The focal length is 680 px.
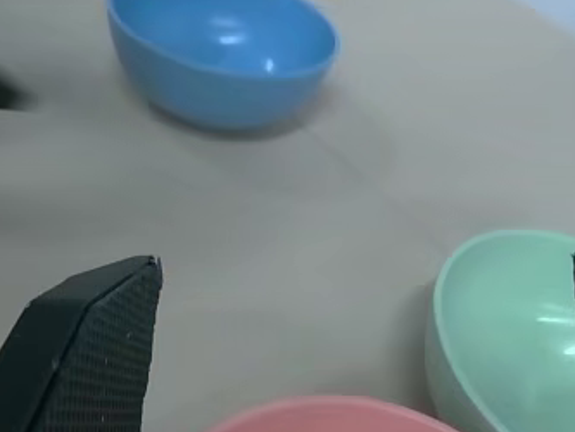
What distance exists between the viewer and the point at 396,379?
27.7 centimetres

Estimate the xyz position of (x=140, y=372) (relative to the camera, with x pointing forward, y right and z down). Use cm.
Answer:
(9.4, -2.0, 2.1)

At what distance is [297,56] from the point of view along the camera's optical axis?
411 millimetres

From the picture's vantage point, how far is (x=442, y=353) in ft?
0.767

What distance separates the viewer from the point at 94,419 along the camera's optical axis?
0.244 feet

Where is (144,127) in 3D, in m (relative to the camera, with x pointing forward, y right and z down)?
(0.359, -0.075, -0.047)

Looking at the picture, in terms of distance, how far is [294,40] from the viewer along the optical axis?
1.363 feet

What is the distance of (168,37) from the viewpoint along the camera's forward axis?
15.71 inches

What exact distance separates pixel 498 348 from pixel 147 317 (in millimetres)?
226

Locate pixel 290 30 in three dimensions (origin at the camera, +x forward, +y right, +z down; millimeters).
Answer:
(418, 2, -114)

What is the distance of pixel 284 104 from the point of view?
0.359 metres

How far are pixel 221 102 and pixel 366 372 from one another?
0.154 metres

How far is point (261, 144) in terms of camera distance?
375mm

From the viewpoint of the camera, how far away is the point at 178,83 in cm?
34.4
